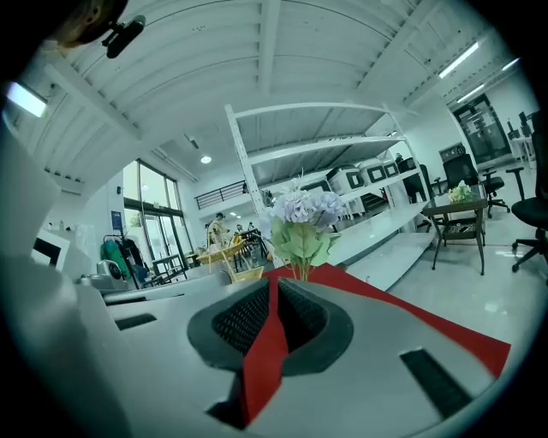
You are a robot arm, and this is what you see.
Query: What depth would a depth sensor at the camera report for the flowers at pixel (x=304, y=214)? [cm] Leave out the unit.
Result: 15
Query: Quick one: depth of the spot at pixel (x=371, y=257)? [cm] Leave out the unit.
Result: 133
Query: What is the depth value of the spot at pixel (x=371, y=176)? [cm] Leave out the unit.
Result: 102
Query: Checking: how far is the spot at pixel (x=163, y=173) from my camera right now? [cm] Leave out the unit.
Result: 480
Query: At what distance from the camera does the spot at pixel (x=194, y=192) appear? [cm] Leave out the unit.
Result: 594
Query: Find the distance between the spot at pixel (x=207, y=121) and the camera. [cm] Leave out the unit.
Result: 144
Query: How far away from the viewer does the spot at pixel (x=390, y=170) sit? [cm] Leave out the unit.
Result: 113
